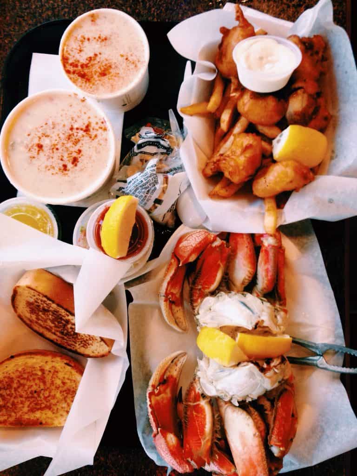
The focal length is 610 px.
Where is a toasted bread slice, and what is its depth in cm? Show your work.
Location: (54, 313)
Opposite edges: (20, 279), (104, 356)
Size in pixels = √((104 - 20)² + (356 - 279)²) = 114 px
Real size ≈ 11.5 cm
Depth = focal length · real size / size in pixels = 610 · 11.5 / 114 = 61.5 cm
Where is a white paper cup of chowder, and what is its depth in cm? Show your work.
Location: (107, 57)
Opposite edges: (83, 14), (134, 106)
Size in pixels = √((134 - 83)² + (106 - 14)²) = 105 px
Real size ≈ 10.3 cm
Depth = focal length · real size / size in pixels = 610 · 10.3 / 105 = 59.8 cm
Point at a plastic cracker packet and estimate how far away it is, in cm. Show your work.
Location: (154, 168)
Opposite edges: (153, 219), (155, 118)
Size in pixels = √((155 - 153)² + (219 - 118)²) = 101 px
Real size ≈ 10.2 cm
Depth = focal length · real size / size in pixels = 610 · 10.2 / 101 = 61.6 cm
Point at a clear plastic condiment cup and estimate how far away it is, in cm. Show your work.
Location: (131, 259)
Opposite edges: (91, 216), (150, 254)
Size in pixels = √((150 - 91)² + (254 - 216)²) = 70 px
Real size ≈ 6.7 cm
Depth = focal length · real size / size in pixels = 610 · 6.7 / 70 = 58.4 cm
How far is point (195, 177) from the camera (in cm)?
59.3
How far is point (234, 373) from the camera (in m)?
0.58
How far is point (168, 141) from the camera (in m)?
0.63
